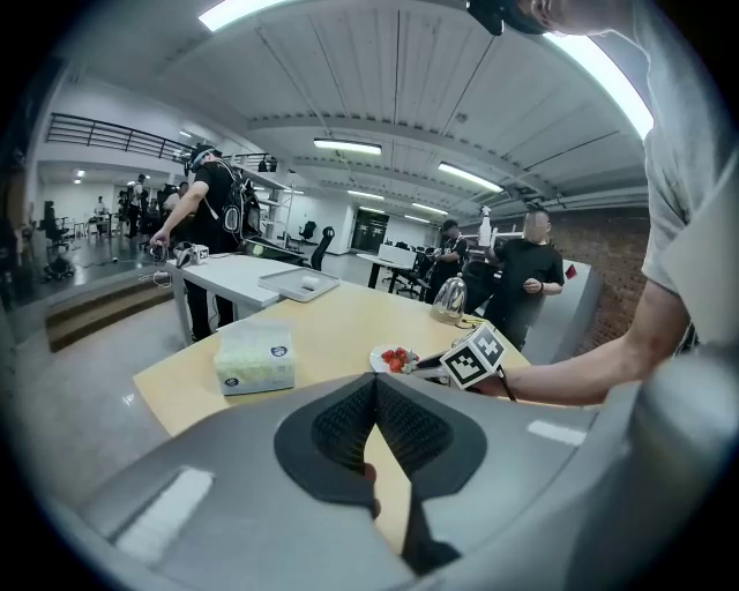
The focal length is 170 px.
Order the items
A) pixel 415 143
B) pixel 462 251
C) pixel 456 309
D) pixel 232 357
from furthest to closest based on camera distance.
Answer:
pixel 415 143, pixel 462 251, pixel 456 309, pixel 232 357

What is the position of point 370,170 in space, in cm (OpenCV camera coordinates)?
(-5.3, -296.1, 379.3)

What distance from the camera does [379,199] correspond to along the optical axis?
4.76m

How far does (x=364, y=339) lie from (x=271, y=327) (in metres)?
0.28

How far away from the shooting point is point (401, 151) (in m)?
2.79

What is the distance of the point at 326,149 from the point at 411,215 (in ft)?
9.60

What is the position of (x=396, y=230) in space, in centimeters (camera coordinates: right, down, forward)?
(74.0, -182.0, 508.8)

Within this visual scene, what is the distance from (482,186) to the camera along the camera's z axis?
3.16 meters

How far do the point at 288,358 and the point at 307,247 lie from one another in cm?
541.3

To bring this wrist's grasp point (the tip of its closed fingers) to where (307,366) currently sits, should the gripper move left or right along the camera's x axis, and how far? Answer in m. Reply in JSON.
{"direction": "left", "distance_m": 0.147}

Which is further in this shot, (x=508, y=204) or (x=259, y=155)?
(x=259, y=155)

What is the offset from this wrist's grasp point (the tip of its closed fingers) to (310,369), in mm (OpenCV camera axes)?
(-140, 117, 229)

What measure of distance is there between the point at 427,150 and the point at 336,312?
3375mm

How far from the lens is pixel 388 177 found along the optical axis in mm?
3825

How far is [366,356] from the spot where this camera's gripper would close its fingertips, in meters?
0.34

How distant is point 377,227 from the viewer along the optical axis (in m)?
5.10

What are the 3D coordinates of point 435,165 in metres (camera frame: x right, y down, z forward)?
(1.289, -2.529, 2.970)

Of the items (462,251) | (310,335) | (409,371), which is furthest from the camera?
(462,251)

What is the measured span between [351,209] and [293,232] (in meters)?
1.99

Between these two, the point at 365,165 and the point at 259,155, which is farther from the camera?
the point at 259,155

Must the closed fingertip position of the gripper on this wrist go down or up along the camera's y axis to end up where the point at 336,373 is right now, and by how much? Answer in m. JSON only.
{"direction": "down", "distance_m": 0.127}

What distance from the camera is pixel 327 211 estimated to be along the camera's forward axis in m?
4.91

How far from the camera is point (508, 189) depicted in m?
2.60

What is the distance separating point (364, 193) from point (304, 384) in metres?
5.28

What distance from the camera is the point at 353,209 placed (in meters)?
4.95

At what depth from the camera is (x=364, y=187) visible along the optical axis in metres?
4.70

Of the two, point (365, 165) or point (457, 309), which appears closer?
point (457, 309)
